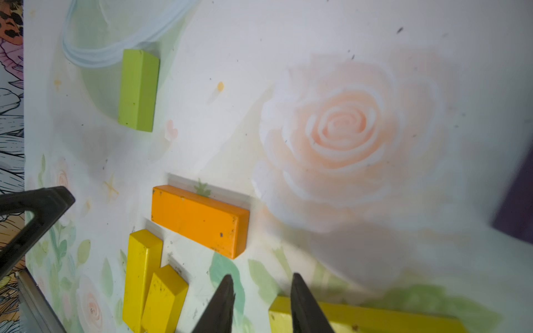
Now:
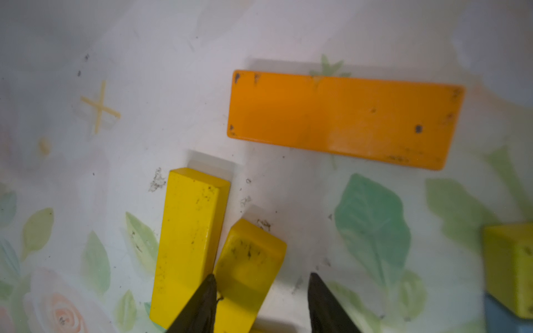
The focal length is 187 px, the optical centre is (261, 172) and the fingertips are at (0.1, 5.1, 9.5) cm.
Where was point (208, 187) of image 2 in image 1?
[143, 246]
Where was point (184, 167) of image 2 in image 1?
[143, 229]
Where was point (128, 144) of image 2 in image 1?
[121, 210]
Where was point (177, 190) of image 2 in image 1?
[131, 245]
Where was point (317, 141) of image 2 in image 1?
[184, 232]
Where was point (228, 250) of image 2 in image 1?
[151, 285]
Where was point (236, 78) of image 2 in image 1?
[153, 191]
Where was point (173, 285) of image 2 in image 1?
[132, 300]
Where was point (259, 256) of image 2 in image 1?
[164, 291]
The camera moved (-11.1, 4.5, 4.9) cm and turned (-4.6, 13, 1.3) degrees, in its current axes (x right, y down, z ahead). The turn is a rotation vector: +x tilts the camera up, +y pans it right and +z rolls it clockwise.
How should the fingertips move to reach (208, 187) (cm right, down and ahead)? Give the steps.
Same point in image 1: (143, 246)
Lens distortion: small
Without the rotation = (143, 246) rotated by (4.6, -13, -1.3) degrees = (80, 245)
Parallax in x = 80 - 208 = -128 px
Pixels from centre = 80 - 261 = -181 px
Depth = (focal length * move right - pixels from centre * move ahead) / parallax = (187 * (-11.1) - (-181) * 4.9) / (-128) = (-2075.7 - (-886.9)) / (-128) = -1188.8 / (-128) = 9.3 cm
Right of the camera = (x - centre x) * depth / focal length = (208 - 261) * 9.3 / 187 = -2.6 cm
Down from the camera = (y - centre y) * depth / focal length = (187 - 172) * 9.3 / 187 = 0.7 cm
Offset = (right, down, depth) - fingertips = (-2.6, 0.7, 9.3) - (0.1, 5.1, 9.5) = (-2.7, -4.4, -0.2) cm
Between the fingers? no
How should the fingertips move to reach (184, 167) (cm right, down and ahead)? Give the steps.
Same point in image 1: (143, 229)
Lens distortion: small
Without the rotation = (143, 229) rotated by (4.6, -13, -1.3) degrees = (78, 226)
Parallax in x = 78 - 184 = -106 px
Pixels from centre = 78 - 261 = -183 px
Depth = (focal length * move right - pixels from centre * move ahead) / parallax = (187 * (-11.1) - (-183) * 4.9) / (-106) = (-2075.7 - (-896.7)) / (-106) = -1179 / (-106) = 11.1 cm
Right of the camera = (x - centre x) * depth / focal length = (184 - 261) * 11.1 / 187 = -4.6 cm
Down from the camera = (y - centre y) * depth / focal length = (167 - 172) * 11.1 / 187 = -0.3 cm
Offset = (right, down, depth) - fingertips = (-4.6, -0.3, 11.1) - (0.1, 5.1, 9.5) = (-4.7, -5.4, 1.6) cm
Between the fingers? no
